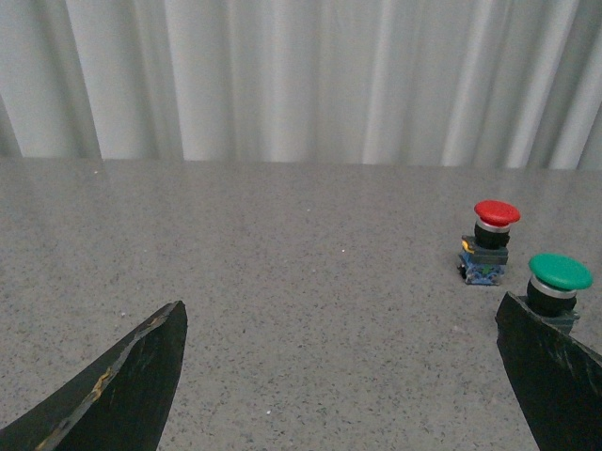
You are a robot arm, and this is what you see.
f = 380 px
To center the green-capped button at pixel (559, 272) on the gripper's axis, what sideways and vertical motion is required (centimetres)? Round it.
right by 16 centimetres; down by 8 centimetres

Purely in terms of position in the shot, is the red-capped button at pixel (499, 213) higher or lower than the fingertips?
higher

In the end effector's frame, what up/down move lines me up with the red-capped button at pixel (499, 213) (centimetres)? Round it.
down by 8 centimetres

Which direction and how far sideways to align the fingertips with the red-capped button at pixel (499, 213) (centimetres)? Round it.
right by 16 centimetres

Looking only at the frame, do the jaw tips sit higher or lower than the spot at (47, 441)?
higher

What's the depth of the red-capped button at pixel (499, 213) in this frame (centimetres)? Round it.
32 centimetres

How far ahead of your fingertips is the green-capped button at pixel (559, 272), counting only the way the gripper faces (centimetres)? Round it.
12 centimetres

